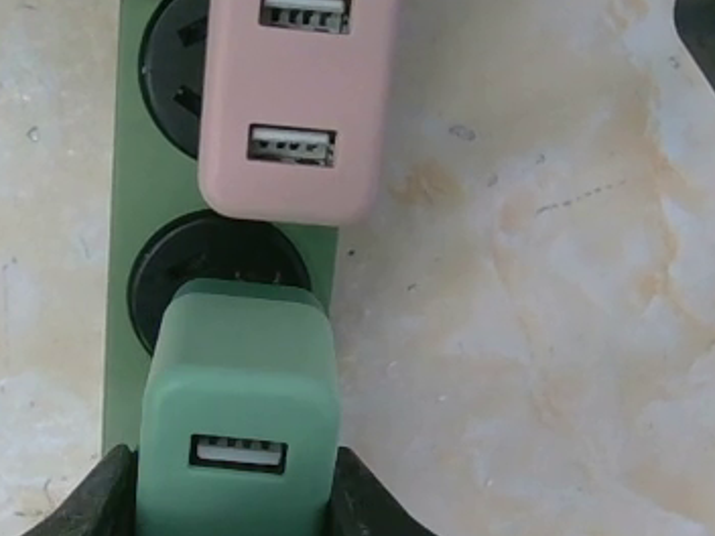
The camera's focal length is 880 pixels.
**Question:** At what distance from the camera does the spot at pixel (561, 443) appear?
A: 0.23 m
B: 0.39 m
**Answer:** A

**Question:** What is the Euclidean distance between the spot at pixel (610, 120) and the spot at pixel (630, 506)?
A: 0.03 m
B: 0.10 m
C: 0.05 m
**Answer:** B

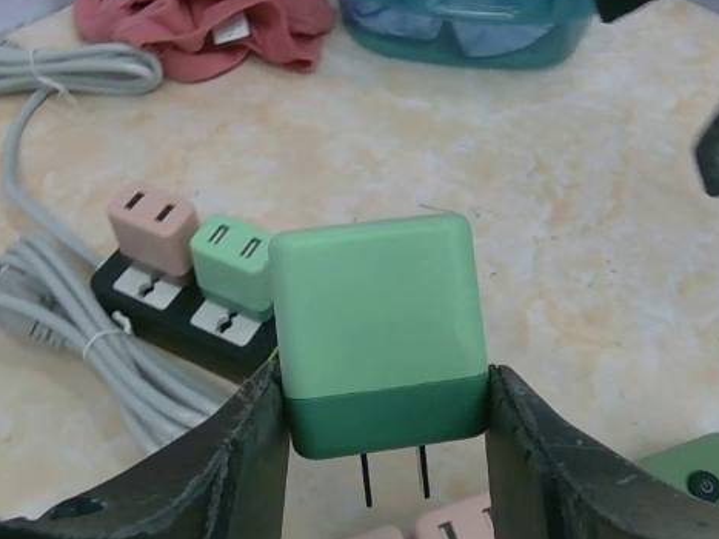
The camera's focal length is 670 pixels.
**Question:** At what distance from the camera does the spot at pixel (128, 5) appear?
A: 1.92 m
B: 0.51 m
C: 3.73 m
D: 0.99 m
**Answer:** B

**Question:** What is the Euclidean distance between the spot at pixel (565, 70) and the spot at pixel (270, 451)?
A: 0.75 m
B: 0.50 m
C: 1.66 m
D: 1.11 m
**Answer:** B

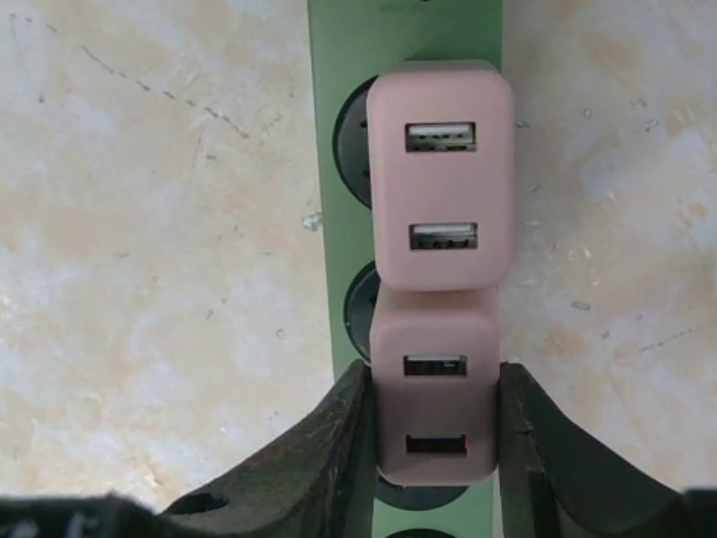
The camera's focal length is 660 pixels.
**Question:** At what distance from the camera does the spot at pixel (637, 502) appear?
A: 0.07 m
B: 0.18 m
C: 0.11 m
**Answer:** A

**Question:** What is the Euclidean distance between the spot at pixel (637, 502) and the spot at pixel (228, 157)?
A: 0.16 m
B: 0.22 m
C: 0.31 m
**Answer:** A

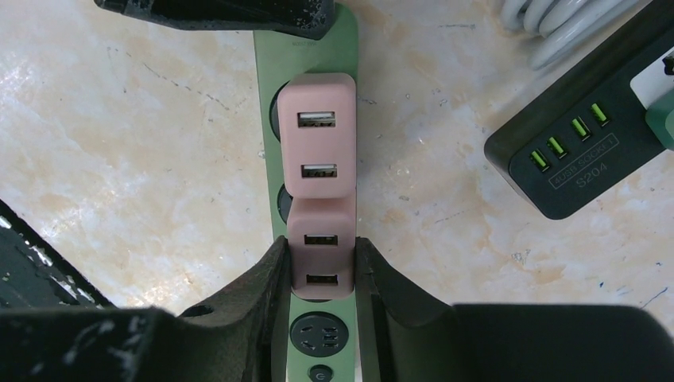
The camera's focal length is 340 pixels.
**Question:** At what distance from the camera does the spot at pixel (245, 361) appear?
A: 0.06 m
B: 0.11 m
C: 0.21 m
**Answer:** A

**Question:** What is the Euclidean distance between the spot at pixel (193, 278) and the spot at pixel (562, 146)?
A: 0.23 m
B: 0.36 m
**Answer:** A

